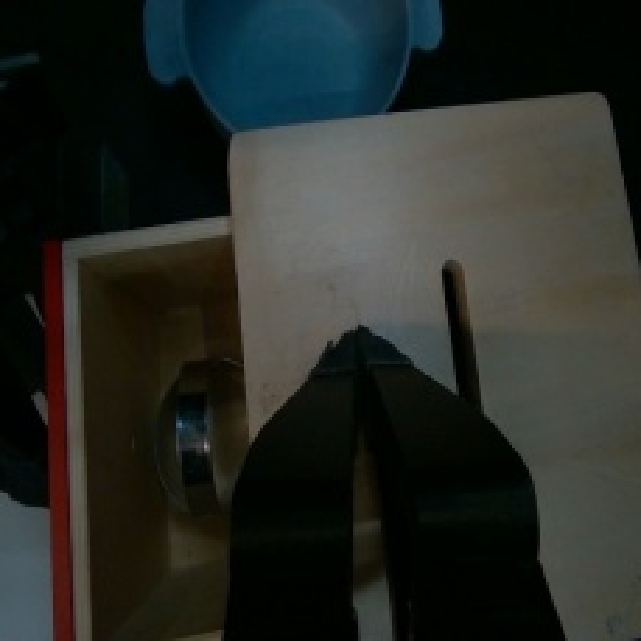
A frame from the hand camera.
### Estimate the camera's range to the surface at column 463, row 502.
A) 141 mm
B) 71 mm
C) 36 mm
B

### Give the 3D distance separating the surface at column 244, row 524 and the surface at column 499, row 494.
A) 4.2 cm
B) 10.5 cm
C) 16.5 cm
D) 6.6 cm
A

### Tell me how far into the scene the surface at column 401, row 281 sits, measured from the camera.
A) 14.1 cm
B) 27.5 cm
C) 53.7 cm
A

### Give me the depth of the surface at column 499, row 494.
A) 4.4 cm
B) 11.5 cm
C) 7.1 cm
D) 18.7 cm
C

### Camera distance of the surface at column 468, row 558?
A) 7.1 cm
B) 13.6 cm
A

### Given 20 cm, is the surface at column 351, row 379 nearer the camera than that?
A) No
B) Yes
B

